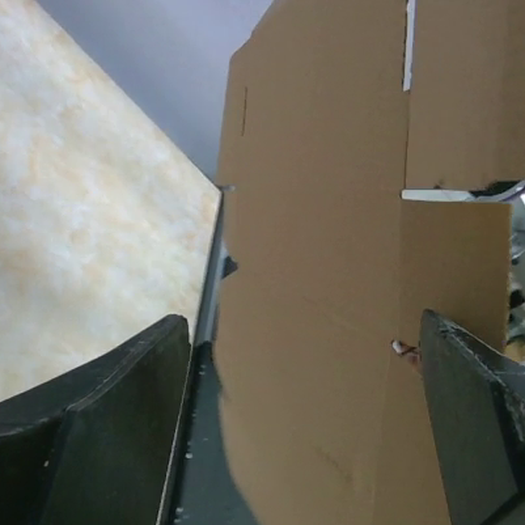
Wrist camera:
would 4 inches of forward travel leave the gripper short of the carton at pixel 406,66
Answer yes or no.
no
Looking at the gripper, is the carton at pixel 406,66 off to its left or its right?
right
